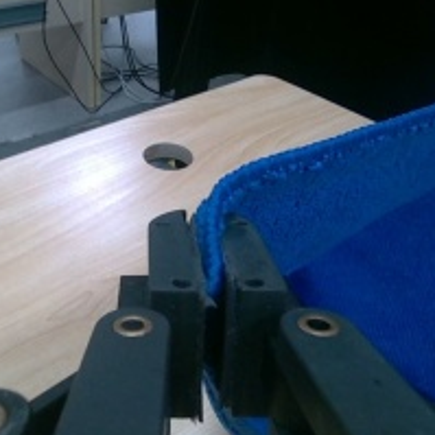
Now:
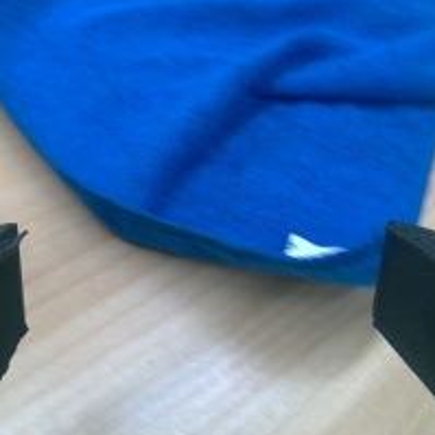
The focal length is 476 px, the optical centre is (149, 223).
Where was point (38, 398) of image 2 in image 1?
out of view
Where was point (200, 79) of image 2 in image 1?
hidden
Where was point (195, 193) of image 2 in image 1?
out of view
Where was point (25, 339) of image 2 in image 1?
out of view
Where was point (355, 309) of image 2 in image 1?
out of view
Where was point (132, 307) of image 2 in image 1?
out of view
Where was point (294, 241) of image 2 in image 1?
out of view
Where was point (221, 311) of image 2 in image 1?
out of view
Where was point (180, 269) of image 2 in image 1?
out of view
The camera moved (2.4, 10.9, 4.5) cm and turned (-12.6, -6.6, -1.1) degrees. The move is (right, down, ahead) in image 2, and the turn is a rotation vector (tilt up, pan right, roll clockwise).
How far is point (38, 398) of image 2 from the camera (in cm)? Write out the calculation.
Same point in image 1: out of view, so can't triangulate
Estimated depth ≈ 14.8 cm
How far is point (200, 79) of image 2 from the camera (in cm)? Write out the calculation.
Same point in image 1: hidden, so can't triangulate
Estimated depth ≈ 23.2 cm
